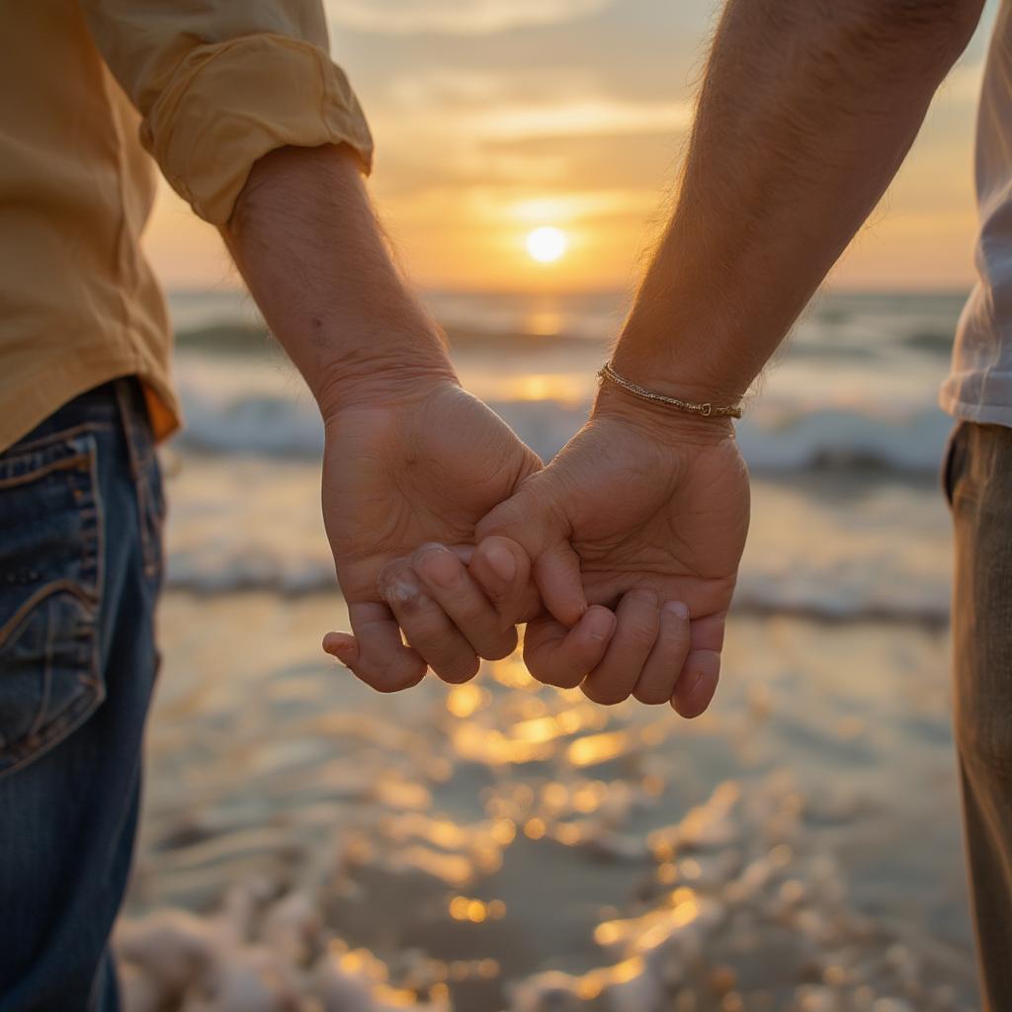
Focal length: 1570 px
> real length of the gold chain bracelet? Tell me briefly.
Probably 7.8cm.
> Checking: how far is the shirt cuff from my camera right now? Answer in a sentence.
That's 78.8cm.
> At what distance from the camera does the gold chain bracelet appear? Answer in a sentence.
The gold chain bracelet sits about 82.2cm away.
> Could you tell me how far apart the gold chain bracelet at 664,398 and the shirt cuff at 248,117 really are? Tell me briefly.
roughly 25.6cm
